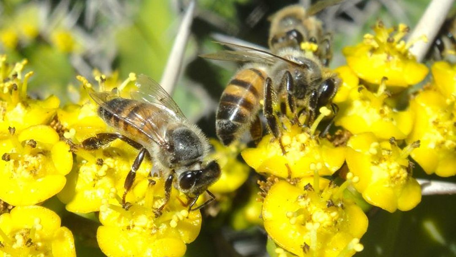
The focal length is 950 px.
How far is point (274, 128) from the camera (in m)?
0.071
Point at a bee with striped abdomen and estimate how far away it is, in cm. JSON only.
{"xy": [158, 139], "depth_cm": 7.0}
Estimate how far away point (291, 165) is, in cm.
6.9
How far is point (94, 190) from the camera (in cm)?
6.8
